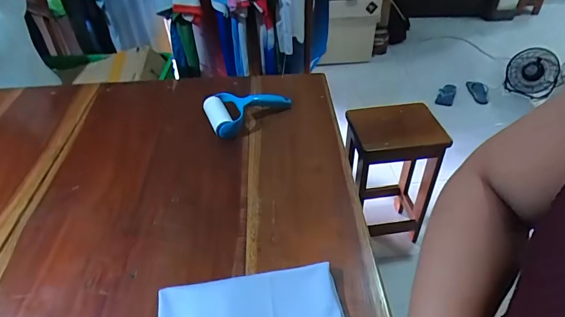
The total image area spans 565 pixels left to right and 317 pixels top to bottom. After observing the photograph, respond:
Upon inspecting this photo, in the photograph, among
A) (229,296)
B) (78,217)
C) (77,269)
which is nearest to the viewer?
(229,296)

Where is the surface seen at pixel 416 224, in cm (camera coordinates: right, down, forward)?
(51.9, 25.7, 145.0)

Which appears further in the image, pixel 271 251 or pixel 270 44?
pixel 270 44

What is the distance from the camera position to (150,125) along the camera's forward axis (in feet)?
2.730

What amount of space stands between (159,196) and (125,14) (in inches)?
42.14

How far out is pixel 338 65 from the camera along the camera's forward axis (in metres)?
2.715

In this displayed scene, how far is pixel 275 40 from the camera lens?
1434mm

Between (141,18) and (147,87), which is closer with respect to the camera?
(147,87)

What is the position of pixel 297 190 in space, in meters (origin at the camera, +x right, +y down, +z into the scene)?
(0.026, 0.056, 0.655)

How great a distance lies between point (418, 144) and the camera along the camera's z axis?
1.186m

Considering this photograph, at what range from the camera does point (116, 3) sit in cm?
138.3

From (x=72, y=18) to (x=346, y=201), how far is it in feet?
4.140

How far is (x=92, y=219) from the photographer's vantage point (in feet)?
2.058

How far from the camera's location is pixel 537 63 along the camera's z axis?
2.282 m

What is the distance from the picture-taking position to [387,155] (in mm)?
1206

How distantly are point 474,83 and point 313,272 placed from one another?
2.390 m

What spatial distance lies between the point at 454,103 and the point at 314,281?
219.6 centimetres

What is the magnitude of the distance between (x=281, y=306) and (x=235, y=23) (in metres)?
1.121

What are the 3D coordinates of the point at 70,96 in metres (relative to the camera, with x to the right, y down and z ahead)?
(-0.532, -0.157, 0.939)

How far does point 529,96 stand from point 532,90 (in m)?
0.039

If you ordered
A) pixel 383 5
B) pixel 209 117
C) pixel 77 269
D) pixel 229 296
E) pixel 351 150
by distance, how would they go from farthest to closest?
pixel 383 5, pixel 351 150, pixel 209 117, pixel 77 269, pixel 229 296

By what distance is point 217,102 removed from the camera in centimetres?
82.0

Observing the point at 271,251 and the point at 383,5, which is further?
the point at 383,5
